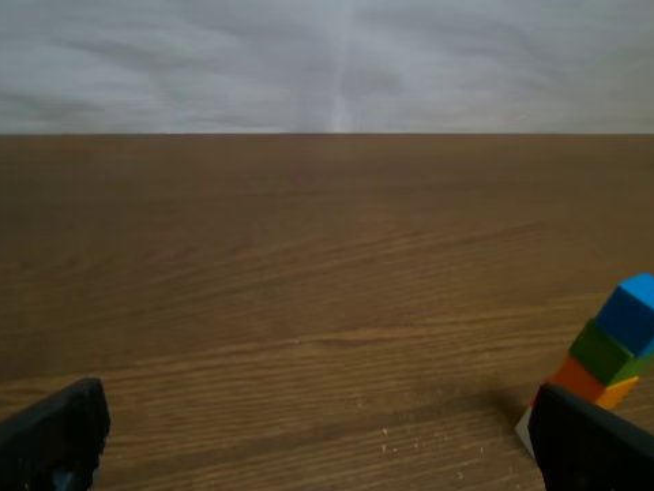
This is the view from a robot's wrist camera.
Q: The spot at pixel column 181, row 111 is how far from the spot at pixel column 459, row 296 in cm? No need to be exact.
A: 42 cm.
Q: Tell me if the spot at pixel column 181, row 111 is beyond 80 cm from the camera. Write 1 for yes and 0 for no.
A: 0
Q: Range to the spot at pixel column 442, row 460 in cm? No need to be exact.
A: 27 cm.
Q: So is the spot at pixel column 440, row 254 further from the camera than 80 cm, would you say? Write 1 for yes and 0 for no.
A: 0
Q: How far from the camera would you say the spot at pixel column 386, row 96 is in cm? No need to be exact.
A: 66 cm.
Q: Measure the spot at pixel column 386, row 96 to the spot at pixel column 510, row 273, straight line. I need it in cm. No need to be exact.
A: 35 cm.
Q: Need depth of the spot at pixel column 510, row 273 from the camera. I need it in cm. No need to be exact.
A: 44 cm.
